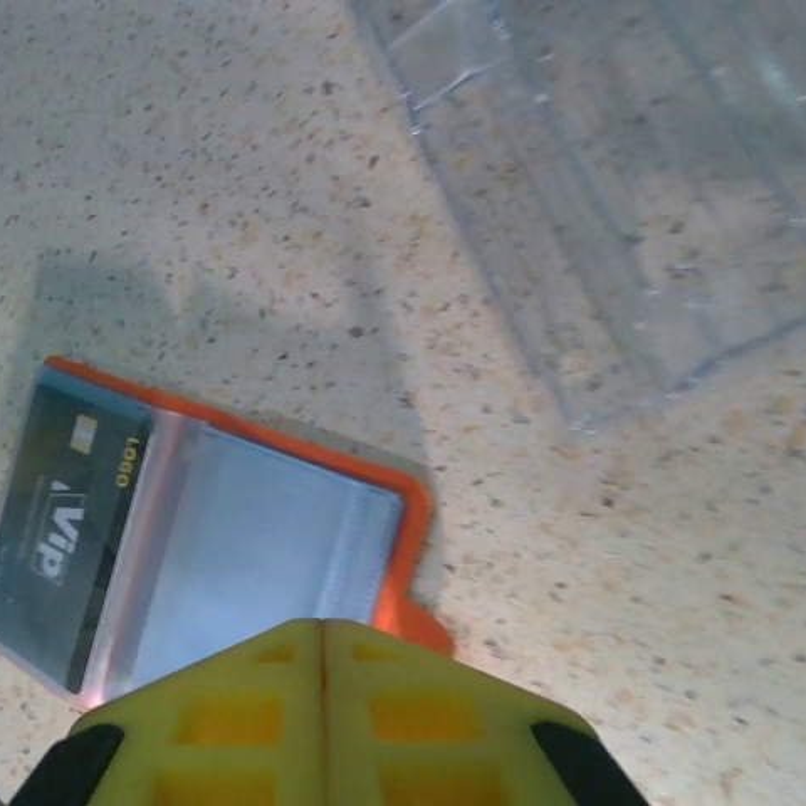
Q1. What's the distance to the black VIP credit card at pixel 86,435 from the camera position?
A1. The depth is 0.206 metres.

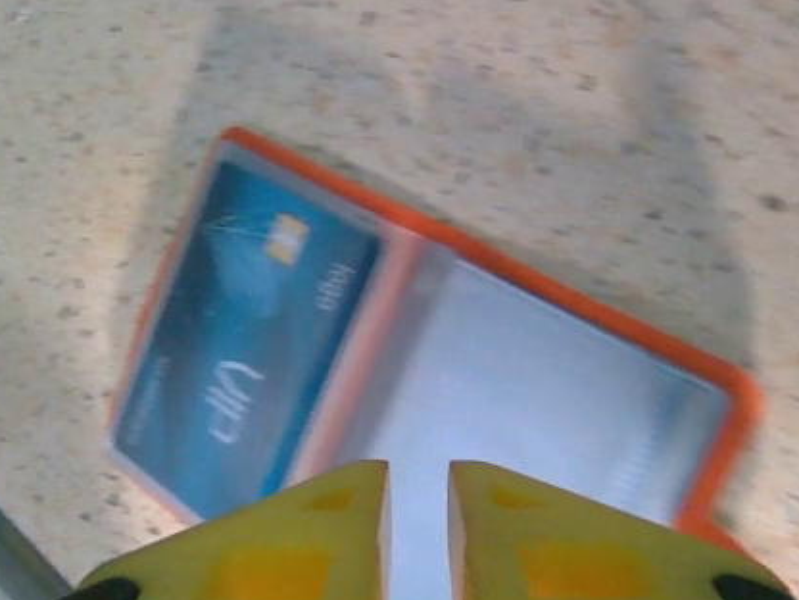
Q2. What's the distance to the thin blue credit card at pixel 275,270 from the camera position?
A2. The depth is 0.185 metres.

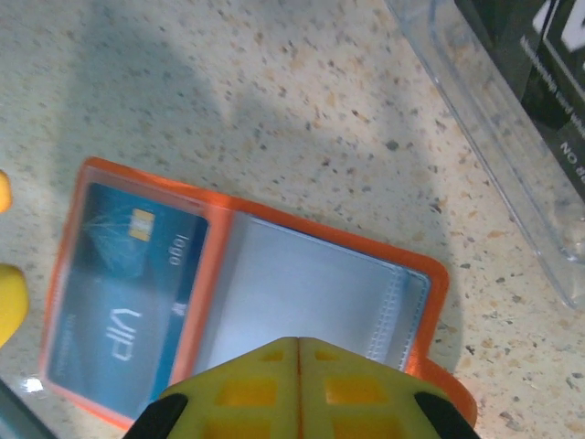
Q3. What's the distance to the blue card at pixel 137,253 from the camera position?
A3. The depth is 0.138 metres.

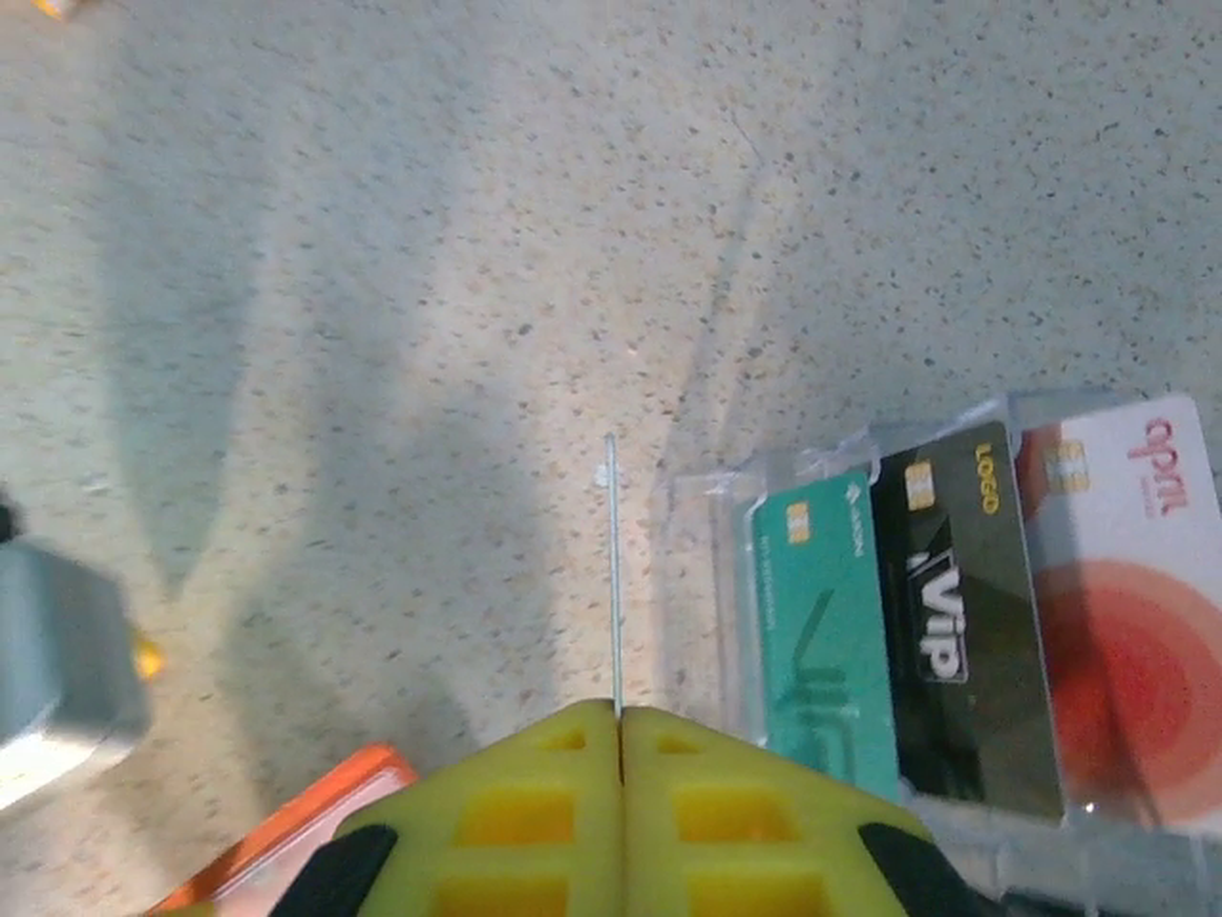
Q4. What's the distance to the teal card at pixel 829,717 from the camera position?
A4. The depth is 0.195 metres.

